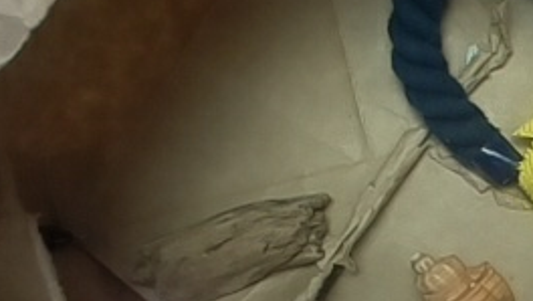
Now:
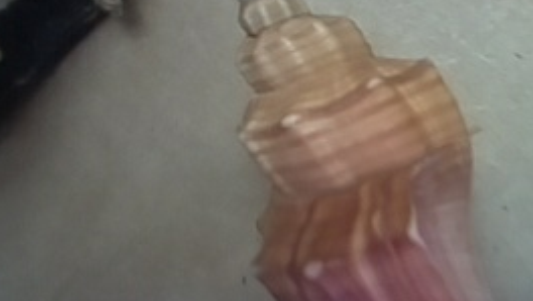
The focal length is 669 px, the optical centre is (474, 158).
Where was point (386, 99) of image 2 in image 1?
[478, 289]
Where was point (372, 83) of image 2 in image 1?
[472, 285]
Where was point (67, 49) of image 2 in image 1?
[329, 287]
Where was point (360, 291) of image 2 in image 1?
out of view
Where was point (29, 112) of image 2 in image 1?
out of view
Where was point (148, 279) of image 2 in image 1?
out of view
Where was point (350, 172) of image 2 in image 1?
out of view
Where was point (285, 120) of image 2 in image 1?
out of view
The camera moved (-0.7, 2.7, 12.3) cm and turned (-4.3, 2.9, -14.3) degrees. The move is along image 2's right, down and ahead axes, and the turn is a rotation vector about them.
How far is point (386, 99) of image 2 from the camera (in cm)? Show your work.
In image 1: (478, 289)
Lens distortion: small
Without the rotation = (478, 289) rotated by (4.3, -2.9, 14.3) degrees = (419, 231)
Parallax in y = 231 - 99 = 132 px
Pixels from centre = 231 - 158 = 73 px
Depth = (focal length * move down - pixels from centre * move ahead) / parallax = (669 * 2.7 - 73 * 12.3) / 132 = (1806.3 - 897.9) / 132 = 908.4 / 132 = 6.9 cm
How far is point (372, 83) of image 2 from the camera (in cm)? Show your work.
In image 1: (472, 285)
Lens distortion: small
Without the rotation = (472, 285) rotated by (4.3, -2.9, 14.3) degrees = (414, 226)
Parallax in y = 226 - 83 = 143 px
Pixels from centre = 226 - 158 = 68 px
Depth = (focal length * move down - pixels from centre * move ahead) / parallax = (669 * 2.7 - 68 * 12.3) / 143 = (1806.3 - 836.4) / 143 = 969.9 / 143 = 6.8 cm
